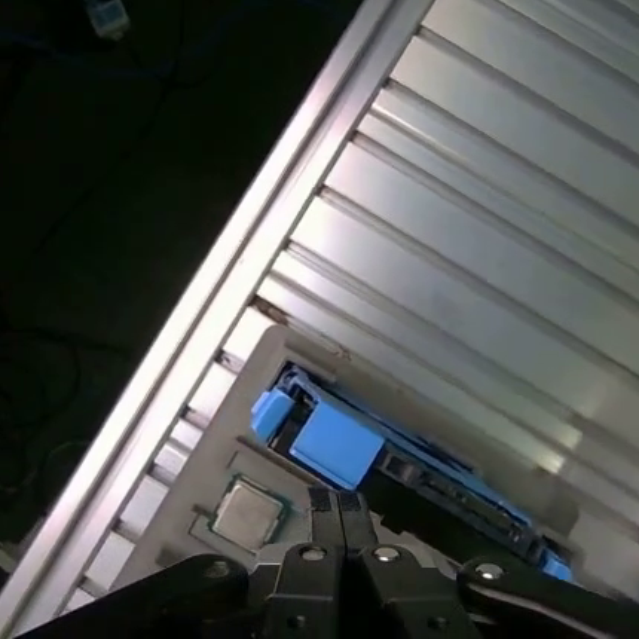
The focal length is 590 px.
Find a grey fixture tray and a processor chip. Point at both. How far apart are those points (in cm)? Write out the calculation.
Grey fixture tray: at (193, 461), depth ≈ 34.6 cm
Processor chip: at (245, 516), depth ≈ 33.3 cm
Difference in the image plane ≈ 4.2 cm
Depth difference = 34.6 − 33.3 = 1.3 cm
Total distance = √(difference in the image plane² + depth difference²) = √(4.2² + 1.3²) = 4.4 cm
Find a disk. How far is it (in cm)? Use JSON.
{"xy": [327, 440], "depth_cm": 19.9}
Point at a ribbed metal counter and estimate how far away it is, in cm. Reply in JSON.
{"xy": [535, 193], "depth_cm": 36.3}
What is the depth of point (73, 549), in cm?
35.2
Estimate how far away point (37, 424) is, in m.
1.170
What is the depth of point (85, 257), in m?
1.175
